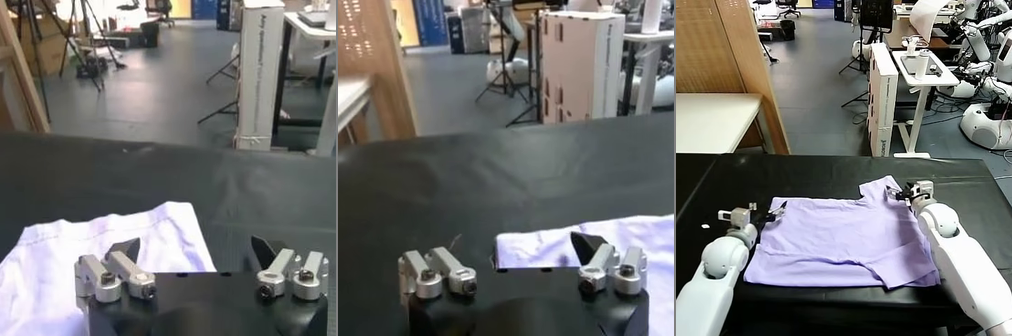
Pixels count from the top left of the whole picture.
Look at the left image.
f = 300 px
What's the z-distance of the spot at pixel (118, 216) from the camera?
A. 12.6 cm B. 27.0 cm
B. 27.0 cm
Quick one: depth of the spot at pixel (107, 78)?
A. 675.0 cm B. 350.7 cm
B. 350.7 cm
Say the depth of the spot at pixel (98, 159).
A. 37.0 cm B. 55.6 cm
A. 37.0 cm
